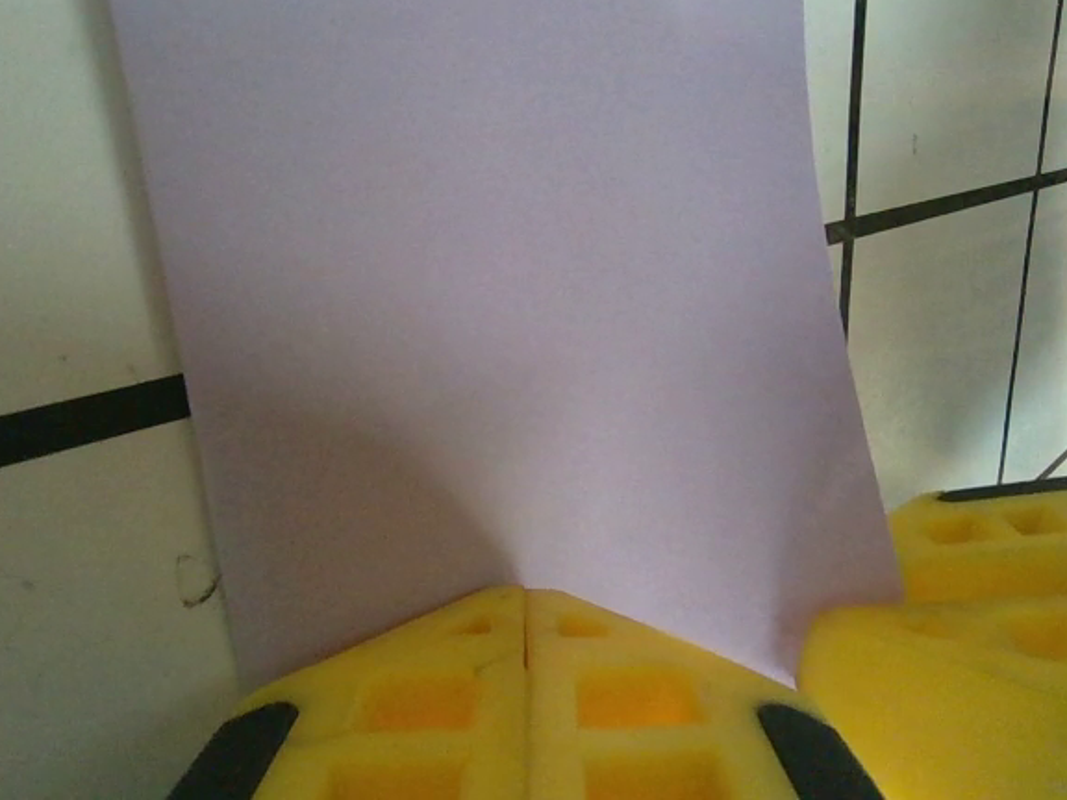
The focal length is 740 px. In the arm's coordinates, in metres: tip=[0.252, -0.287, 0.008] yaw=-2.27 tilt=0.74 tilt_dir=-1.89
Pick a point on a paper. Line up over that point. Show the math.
Paper: pixel (480, 162)
Going straight down, the gripper lands at: (511, 624)
Error right in the picture ~ -0.005 m
Error up in the picture ~ 0.057 m
Picture right, in the arm's axes = (cos(yaw), sin(yaw)) = (cos(-2.27), sin(-2.27)) = (-0.644, -0.765)
Picture up, in the arm's axes = (-sin(yaw), cos(yaw)) = (0.765, -0.644)
Move = error right * picture right + error up * picture up = -0.005 * (-0.644, -0.765) + 0.057 * (0.765, -0.644) = (0.047, -0.033) m
Goal = tip + move = (0.252, -0.287) + (0.047, -0.033) = (0.299, -0.320) m
Distance to move = sqrt(0.047**2 + (-0.033)**2) = 0.057 m
Lined up before moving (within 0.02 m)? 0.057 >= 0.02, so no
